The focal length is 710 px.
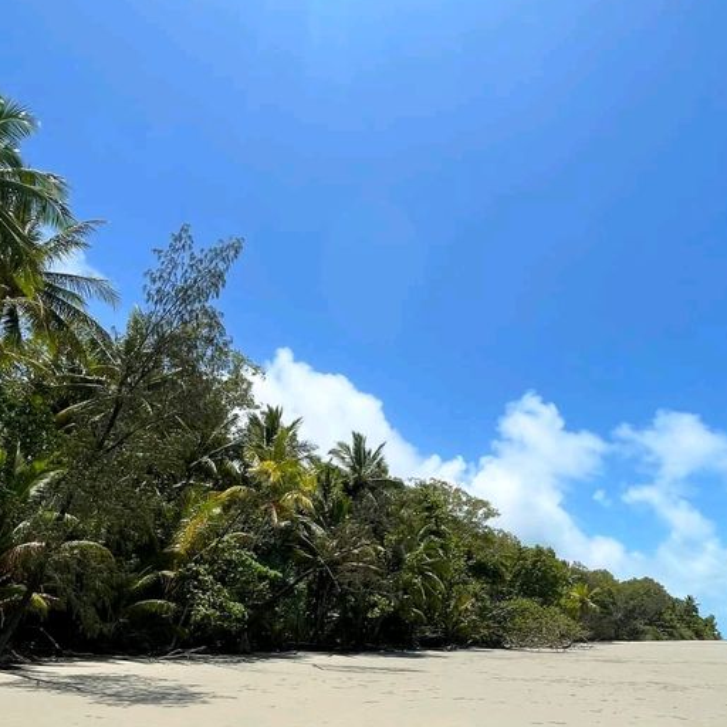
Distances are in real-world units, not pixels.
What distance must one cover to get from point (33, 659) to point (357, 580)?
14220 mm

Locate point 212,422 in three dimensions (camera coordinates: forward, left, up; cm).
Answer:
(1656, 351, -139)

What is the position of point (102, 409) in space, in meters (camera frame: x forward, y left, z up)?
(15.16, 5.51, -0.99)

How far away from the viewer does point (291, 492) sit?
27.2m

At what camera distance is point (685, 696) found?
622 inches

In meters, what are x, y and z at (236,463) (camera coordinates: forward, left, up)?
(29.85, 5.33, -4.24)

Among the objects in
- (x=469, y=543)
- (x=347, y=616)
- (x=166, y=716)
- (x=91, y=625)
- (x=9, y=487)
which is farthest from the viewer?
(x=469, y=543)

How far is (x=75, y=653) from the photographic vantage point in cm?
1966

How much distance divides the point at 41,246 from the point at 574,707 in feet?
57.5

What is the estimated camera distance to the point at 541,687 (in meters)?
16.7

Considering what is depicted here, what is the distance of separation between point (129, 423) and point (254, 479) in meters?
13.0

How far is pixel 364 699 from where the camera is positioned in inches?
519

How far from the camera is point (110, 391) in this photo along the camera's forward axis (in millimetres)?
14905

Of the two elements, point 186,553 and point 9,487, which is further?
point 186,553

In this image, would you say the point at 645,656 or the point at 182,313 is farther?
the point at 645,656

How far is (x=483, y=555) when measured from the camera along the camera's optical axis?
43.0m

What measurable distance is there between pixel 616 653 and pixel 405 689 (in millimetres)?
29479

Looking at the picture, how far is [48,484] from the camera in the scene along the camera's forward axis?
16.6 meters

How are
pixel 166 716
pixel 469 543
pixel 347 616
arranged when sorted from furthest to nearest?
1. pixel 469 543
2. pixel 347 616
3. pixel 166 716

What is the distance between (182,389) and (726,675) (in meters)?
21.7

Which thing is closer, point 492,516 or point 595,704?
point 595,704

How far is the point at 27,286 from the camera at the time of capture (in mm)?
16556

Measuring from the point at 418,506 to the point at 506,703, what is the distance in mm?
22422
